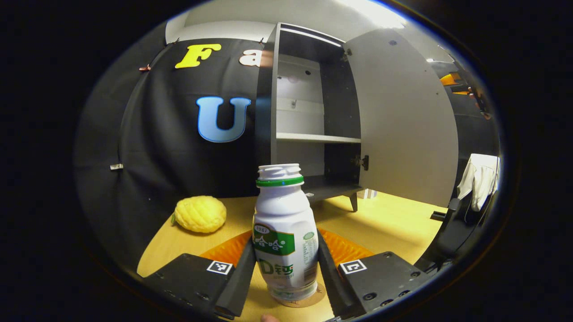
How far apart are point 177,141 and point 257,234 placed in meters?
0.758

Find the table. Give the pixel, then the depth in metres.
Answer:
(385, 228), 0.366 metres

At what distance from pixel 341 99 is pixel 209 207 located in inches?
29.61

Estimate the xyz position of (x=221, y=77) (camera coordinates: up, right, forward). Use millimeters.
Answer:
(587, -393, 653)

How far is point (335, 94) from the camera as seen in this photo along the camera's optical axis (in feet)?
2.088

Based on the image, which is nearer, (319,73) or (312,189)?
(312,189)

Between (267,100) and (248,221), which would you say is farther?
(248,221)

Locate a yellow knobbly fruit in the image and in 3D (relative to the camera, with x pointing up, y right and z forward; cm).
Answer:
(200, 214), at (-18.1, -26.1, 35.1)

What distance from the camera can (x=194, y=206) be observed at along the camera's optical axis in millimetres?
359

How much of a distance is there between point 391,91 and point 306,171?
0.563 meters

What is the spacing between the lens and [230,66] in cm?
67.2

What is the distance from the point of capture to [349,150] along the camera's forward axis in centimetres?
56.6

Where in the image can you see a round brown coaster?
(313, 299)

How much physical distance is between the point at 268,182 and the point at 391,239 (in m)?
0.466

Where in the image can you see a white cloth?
(481,179)

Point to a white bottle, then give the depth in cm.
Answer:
[284,232], 9.2 cm

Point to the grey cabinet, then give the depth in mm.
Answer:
(309, 116), 735 mm

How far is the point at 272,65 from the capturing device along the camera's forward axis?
0.336 meters

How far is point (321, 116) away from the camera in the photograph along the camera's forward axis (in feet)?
2.517

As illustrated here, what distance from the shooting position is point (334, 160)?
2.206ft

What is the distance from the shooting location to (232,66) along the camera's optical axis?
2.218 ft

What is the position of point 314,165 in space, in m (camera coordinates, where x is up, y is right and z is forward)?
(-0.019, 0.148, 0.729)

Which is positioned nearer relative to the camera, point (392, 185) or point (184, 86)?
point (392, 185)
